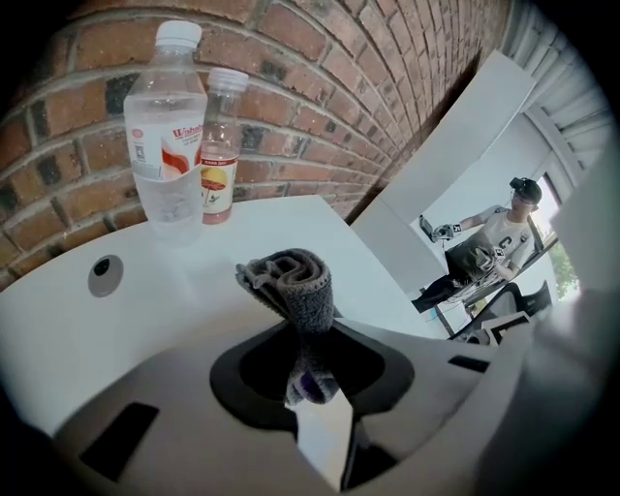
- Using depth, how far is the spot at pixel (x=388, y=237) from the folded grey cloth located at (x=290, y=284)?
- 897 mm.
- How far back from the spot at pixel (x=197, y=144) is the spot at pixel (x=362, y=169) along the optical axis?
- 447 mm.
- What's the depth of the folded grey cloth located at (x=290, y=284) in this frame?
- 73 mm.
- Tell me the distance from the viewpoint to the spot at pixel (x=387, y=317).
- 261 mm.
- The spot at pixel (x=351, y=125) is how far from the camera?
- 298 mm.
- Roughly how far is the spot at pixel (x=351, y=125) from the spot at pixel (x=196, y=363) in the actual scene?
- 522 mm.
- Depth-wise, how much farther is the spot at pixel (x=388, y=237) than the spot at pixel (x=349, y=240)?
- 469 mm.
